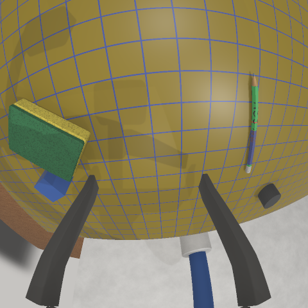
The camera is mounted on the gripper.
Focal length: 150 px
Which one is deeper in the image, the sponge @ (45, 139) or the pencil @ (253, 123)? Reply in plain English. Seen from the camera, of the pencil @ (253, 123) and the sponge @ (45, 139) the further one is the pencil.
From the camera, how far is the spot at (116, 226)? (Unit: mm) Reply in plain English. The distance between the lens and the spot at (116, 226) is 246 mm.
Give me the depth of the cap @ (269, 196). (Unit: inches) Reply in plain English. The cap @ (269, 196) has a depth from the camera of 7.6 in.
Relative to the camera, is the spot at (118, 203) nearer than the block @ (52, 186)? Nope.
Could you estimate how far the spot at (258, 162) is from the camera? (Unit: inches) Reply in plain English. Along the camera's viewing axis, the spot at (258, 162) is 6.8 in out.
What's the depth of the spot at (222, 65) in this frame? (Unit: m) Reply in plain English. In camera coordinates, the spot at (222, 65) has a depth of 0.102 m.
